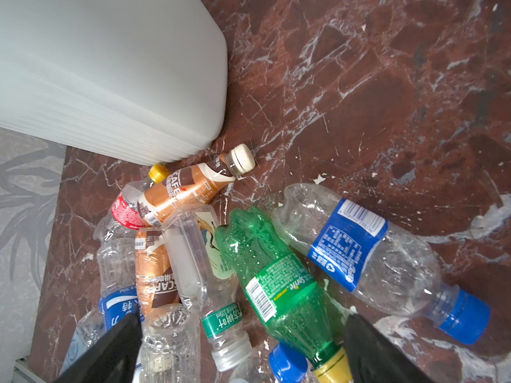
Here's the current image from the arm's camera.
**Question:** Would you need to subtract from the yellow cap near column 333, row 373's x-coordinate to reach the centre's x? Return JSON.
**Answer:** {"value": "yes"}

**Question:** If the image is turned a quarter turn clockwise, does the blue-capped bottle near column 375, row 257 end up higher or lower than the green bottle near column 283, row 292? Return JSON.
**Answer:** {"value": "lower"}

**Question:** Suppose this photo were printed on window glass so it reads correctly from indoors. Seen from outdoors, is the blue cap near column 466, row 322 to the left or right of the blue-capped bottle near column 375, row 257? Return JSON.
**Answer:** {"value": "left"}

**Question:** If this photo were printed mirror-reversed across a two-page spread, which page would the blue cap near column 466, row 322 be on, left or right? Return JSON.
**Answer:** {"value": "left"}

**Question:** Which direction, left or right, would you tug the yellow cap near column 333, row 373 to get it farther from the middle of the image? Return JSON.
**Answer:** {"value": "right"}

